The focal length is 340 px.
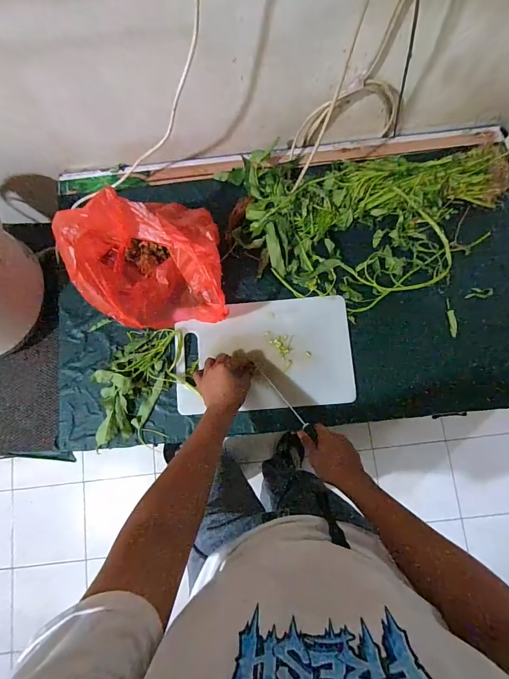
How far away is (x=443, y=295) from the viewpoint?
755mm

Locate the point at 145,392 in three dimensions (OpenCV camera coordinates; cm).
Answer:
(-22.7, 11.0, 70.5)

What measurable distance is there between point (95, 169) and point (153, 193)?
15.2 centimetres

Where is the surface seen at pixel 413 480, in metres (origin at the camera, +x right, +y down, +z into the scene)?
(0.637, 0.566, 1.349)

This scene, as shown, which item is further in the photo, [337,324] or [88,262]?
[337,324]

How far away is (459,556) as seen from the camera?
42.0cm

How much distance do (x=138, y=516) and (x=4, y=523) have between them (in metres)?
1.44

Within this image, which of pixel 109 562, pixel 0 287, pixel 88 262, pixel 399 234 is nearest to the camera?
pixel 109 562

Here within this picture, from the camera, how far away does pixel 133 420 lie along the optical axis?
2.267ft

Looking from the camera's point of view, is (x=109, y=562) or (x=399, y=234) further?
(x=399, y=234)

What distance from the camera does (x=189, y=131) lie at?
781mm

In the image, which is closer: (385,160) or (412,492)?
(385,160)

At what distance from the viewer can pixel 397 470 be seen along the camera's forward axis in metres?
1.36

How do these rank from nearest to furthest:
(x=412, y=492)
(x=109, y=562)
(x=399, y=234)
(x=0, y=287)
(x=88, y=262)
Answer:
1. (x=109, y=562)
2. (x=88, y=262)
3. (x=0, y=287)
4. (x=399, y=234)
5. (x=412, y=492)

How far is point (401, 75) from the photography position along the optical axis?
682mm

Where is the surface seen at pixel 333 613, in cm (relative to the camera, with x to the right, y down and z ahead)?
(7.2, 25.0, 30.1)

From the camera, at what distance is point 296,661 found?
0.25 metres

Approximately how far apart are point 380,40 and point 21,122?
2.369 feet

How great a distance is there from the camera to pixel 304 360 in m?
0.71

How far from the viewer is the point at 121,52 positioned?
0.71 metres

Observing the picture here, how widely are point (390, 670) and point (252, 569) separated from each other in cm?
17.3

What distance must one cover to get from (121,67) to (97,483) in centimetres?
142.6

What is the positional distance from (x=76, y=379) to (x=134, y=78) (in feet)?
2.12
